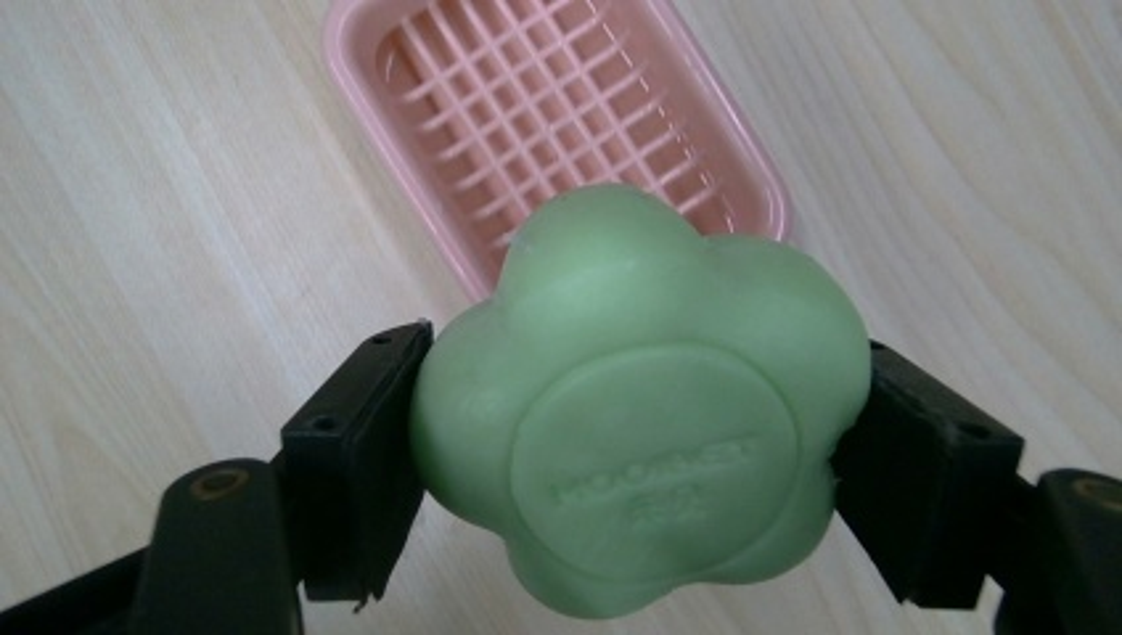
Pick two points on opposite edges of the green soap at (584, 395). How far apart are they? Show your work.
Physical span ≈ 5.8 cm
Opposite edges: (438, 340), (832, 489)
Span in the image = sqrt((832 - 438)^2 + (489 - 340)^2) = 421 px
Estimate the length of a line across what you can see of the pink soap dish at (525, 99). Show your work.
Physical span ≈ 8.9 cm
Opposite edges: (384, 154), (719, 86)
Span in the image = sqrt((719 - 384)^2 + (154 - 86)^2) = 342 px
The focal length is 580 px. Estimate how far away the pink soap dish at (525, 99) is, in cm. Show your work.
Distance from the camera = focal length * physical span / span in the image = 580 * 8.9 / 342 = 15.1 cm
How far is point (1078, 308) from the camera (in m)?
0.18
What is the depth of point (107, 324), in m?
0.18
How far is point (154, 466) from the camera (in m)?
0.18
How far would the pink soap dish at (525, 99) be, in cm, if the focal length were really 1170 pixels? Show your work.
Distance from the camera = focal length * physical span / span in the image = 1170 * 8.9 / 342 = 30.4 cm
